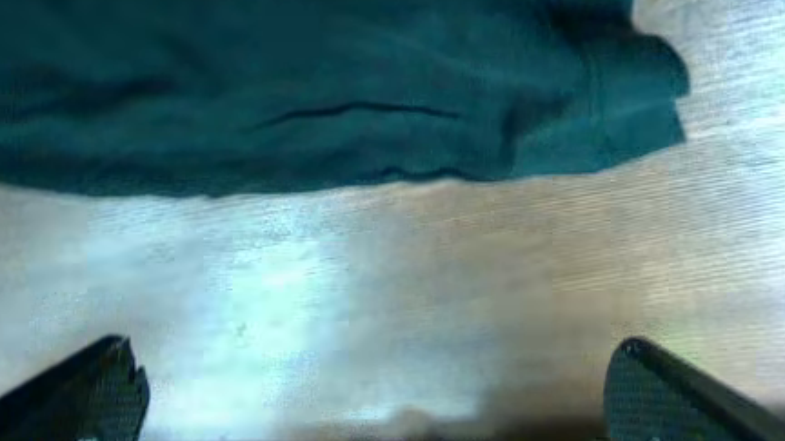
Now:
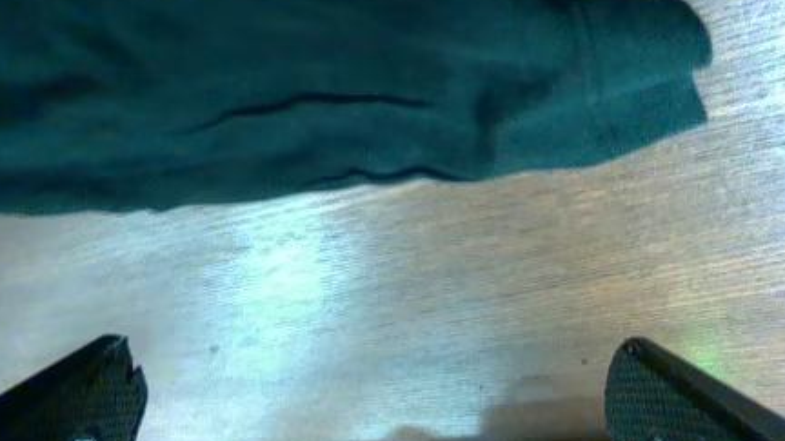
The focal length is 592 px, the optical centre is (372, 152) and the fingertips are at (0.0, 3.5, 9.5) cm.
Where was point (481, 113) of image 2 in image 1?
[506, 125]
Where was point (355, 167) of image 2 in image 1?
[393, 166]
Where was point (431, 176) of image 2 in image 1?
[457, 177]
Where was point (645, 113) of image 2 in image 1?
[637, 133]
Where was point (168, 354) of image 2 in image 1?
[195, 334]
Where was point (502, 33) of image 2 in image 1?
[529, 62]
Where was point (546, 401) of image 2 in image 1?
[537, 386]
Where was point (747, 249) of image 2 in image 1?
[716, 251]
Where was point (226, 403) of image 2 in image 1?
[244, 383]
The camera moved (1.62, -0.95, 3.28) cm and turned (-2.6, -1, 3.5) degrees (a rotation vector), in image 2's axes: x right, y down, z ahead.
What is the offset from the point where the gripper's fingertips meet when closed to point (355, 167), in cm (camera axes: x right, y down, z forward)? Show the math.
In image 1: (393, 166)
Lens distortion: small
Corrected for the turn = (393, 166) rotated by (2.6, 1, -3.5) degrees = (403, 138)
Disparity in x = 403 - 355 = 48 px
Pixels from centre = 403 - 372 = 31 px
Depth = (focal length · move right - pixels from centre · move ahead) / disparity = (592 · 1.62 - 31 · 3.28) / 48 = (959.04 - 101.68) / 48 = 857.36 / 48 = 17.9 cm
Right of the camera = (x - centre x) · depth / focal length = (355 - 372) · 17.9 / 592 = -0.5 cm
Down from the camera = (y - centre y) · depth / focal length = (167 - 152) · 17.9 / 592 = 0.5 cm
From the fingertips = (right, down, depth) - fingertips = (-0.5, 0.5, 17.9) - (0.0, 3.5, 9.5) = (-0.5, -3.0, 8.4) cm
Would closing now pinch that exact spot? no
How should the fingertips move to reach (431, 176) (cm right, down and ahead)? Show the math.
In image 1: (457, 177)
Lens distortion: small
Corrected for the turn = (457, 177) rotated by (2.6, 1, -3.5) degrees = (468, 145)
Disparity in x = 468 - 431 = 37 px
Pixels from centre = 468 - 372 = 96 px
Depth = (focal length · move right - pixels from centre · move ahead) / disparity = (592 · 1.62 - 96 · 3.28) / 37 = (959.04 - 314.88) / 37 = 644.16 / 37 = 17.4 cm
Right of the camera = (x - centre x) · depth / focal length = (431 - 372) · 17.4 / 592 = 1.7 cm
Down from the camera = (y - centre y) · depth / focal length = (176 - 152) · 17.4 / 592 = 0.7 cm
From the fingertips = (right, down, depth) - fingertips = (1.7, 0.7, 17.4) - (0.0, 3.5, 9.5) = (1.7, -2.8, 7.9) cm
Would closing now pinch that exact spot? no
